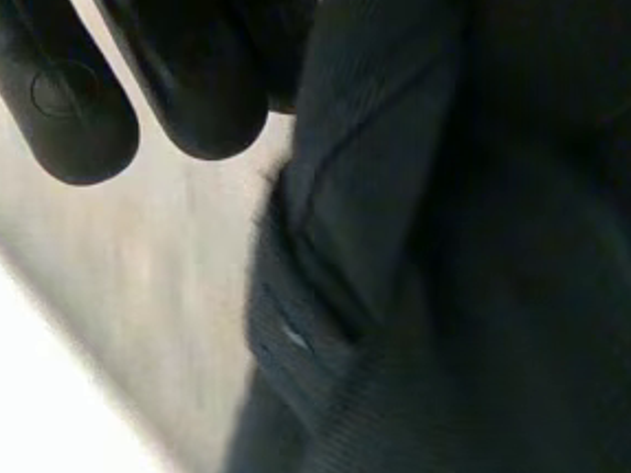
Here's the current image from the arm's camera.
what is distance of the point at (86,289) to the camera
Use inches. around 21.7 in
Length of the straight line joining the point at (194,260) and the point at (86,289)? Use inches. around 3.0 in
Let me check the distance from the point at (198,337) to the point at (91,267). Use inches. around 3.3 in
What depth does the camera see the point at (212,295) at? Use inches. around 20.8 in
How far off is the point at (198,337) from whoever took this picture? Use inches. around 20.9 in
